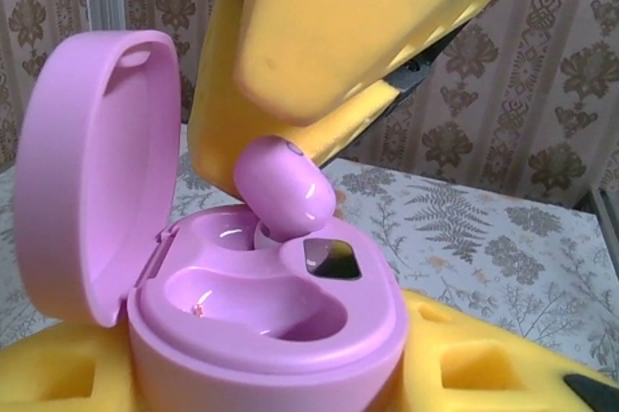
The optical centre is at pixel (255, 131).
[request] Please provide the camera-relative position of the seated earbud as an (x, y, z) triple in m, using the convention x right, y down, z forward.
[reply] 0.004, 0.008, 0.085
[request] Give the lid's coordinates in the camera frame, in m, with axes x right, y down, z forward.
[reply] -0.025, 0.004, 0.093
